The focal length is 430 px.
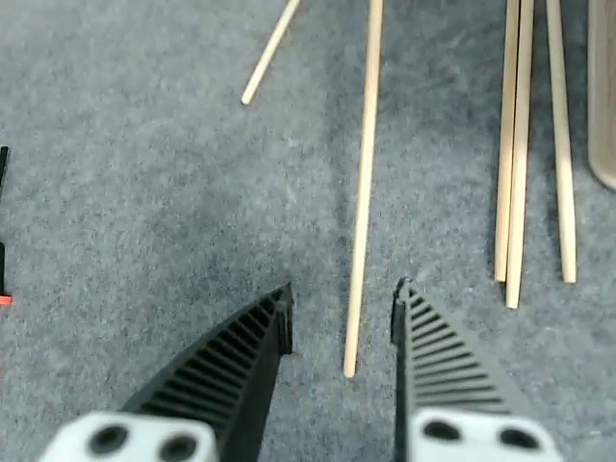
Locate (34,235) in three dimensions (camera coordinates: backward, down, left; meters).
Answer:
(-0.331, 0.004, 0.208)

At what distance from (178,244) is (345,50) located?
153 mm

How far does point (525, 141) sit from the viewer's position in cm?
19.9

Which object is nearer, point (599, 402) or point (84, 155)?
point (599, 402)

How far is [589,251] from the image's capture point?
17.9cm

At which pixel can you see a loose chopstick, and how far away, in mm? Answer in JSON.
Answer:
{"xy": [363, 192], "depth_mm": 221}

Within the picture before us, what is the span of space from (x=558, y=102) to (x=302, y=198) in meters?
0.130

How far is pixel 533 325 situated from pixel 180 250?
0.195m

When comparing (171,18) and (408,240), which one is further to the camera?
(171,18)

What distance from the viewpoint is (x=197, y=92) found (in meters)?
0.291

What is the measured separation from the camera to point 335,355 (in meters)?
0.213

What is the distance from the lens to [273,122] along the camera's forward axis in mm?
260

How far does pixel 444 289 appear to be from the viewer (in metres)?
0.199

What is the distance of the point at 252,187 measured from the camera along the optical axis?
0.256 meters

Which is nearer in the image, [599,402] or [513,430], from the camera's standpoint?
[513,430]

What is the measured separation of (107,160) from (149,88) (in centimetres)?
6.0

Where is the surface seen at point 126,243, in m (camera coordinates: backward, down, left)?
(-0.288, 0.009, 0.120)

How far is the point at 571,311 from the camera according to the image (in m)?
0.177
